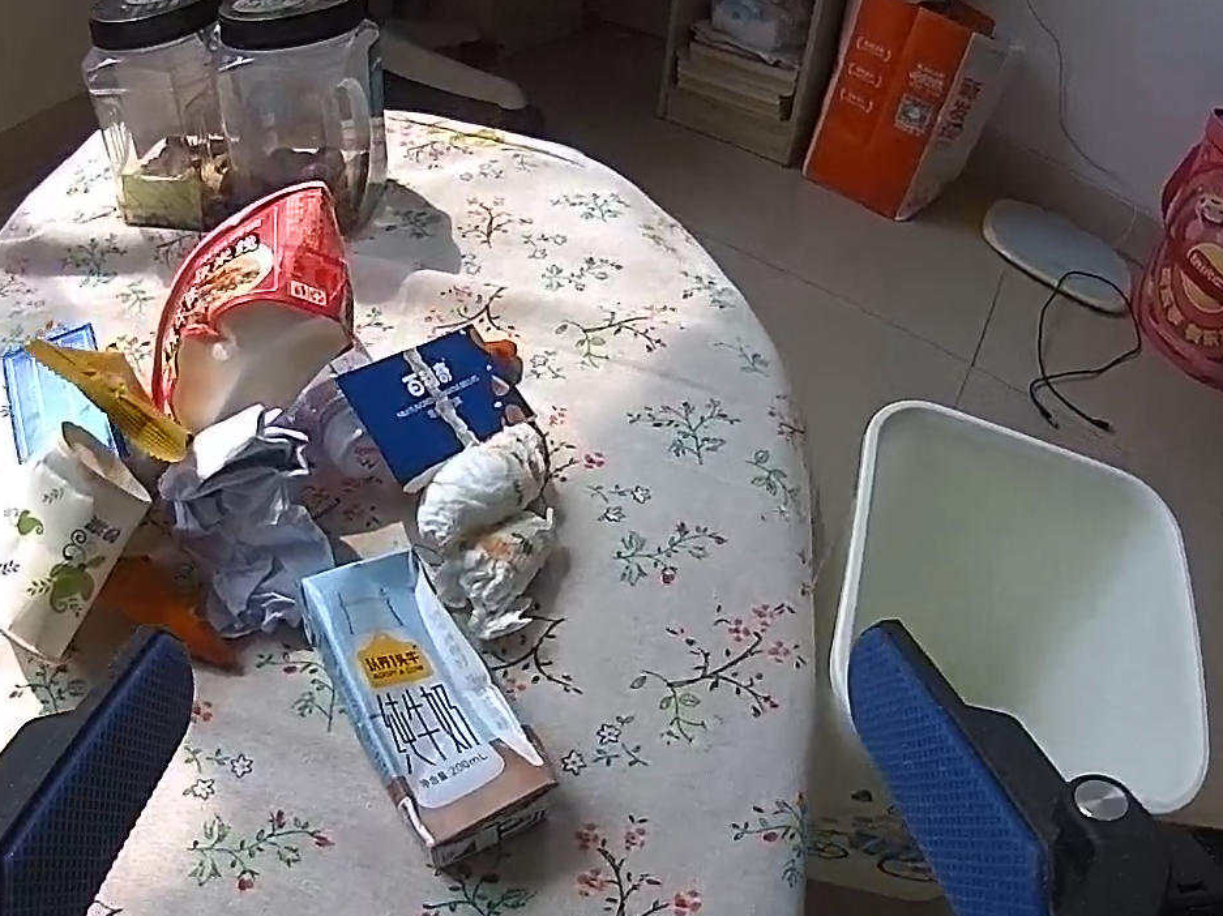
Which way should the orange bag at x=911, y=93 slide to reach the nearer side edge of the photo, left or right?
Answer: right
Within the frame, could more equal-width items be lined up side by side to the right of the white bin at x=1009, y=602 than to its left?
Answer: no
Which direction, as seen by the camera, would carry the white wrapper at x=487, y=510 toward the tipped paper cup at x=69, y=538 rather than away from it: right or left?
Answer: left
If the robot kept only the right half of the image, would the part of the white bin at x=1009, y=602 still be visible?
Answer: yes
